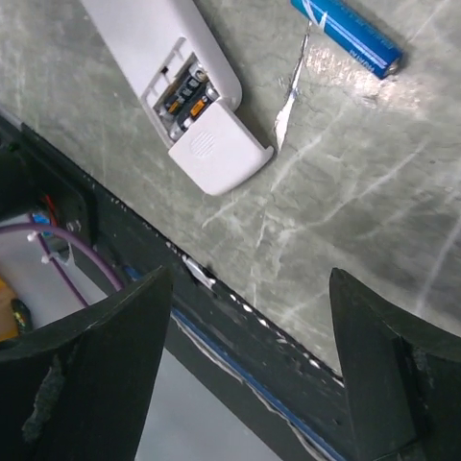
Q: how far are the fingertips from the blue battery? 0.095 m
